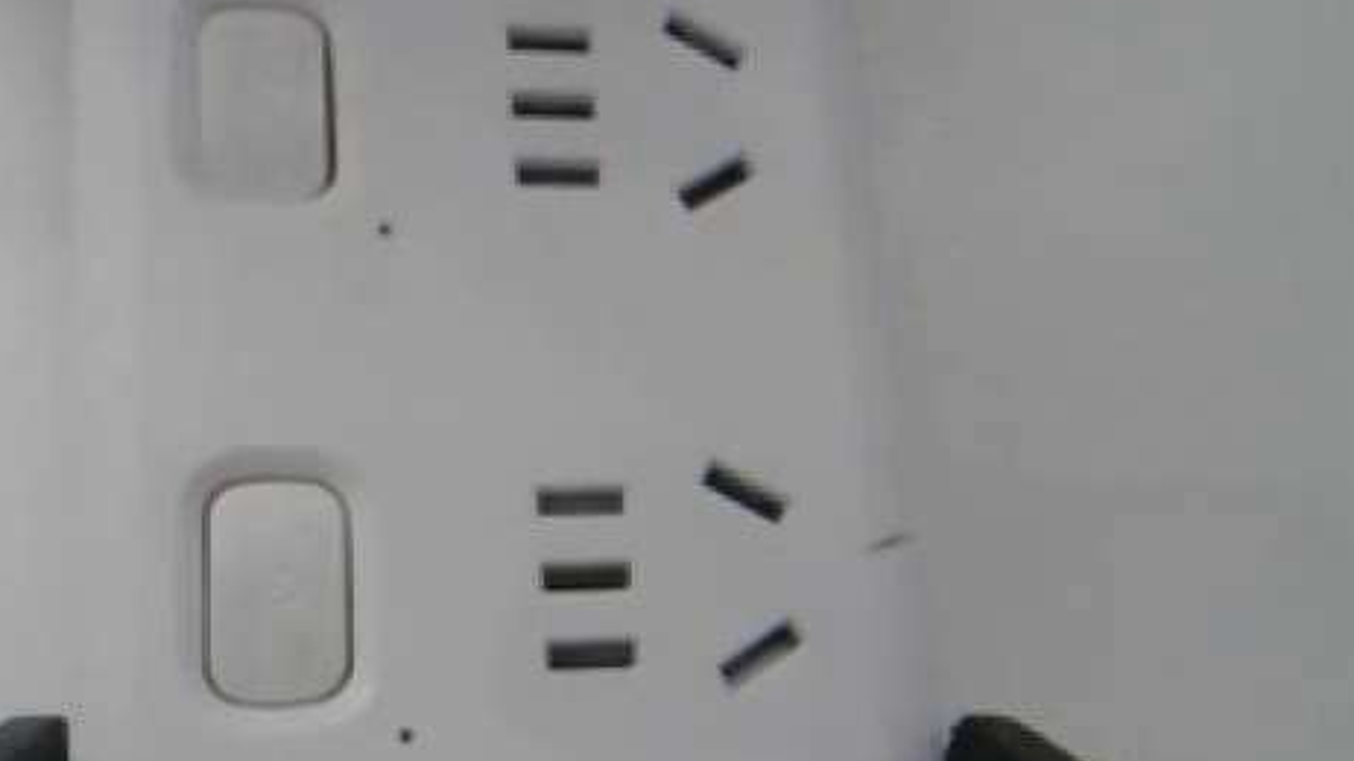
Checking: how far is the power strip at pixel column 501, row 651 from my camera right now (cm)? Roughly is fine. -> 11 cm.
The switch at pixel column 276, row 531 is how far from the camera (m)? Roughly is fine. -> 0.11 m.
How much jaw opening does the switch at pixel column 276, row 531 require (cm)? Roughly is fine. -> 1 cm.
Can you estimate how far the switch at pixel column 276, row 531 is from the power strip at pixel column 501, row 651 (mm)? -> 20 mm.
